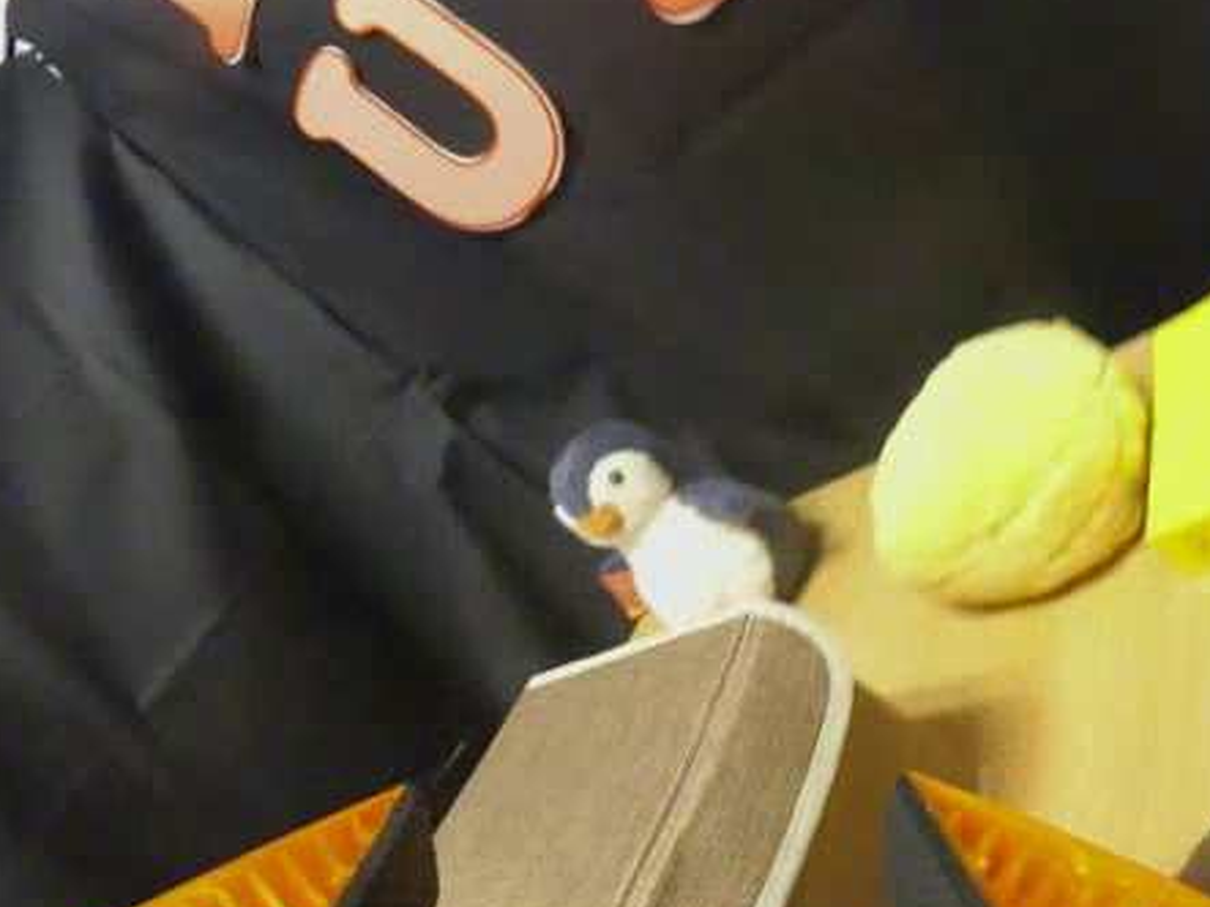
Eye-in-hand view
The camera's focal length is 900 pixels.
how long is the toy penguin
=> It measures roughly 7.6 in.
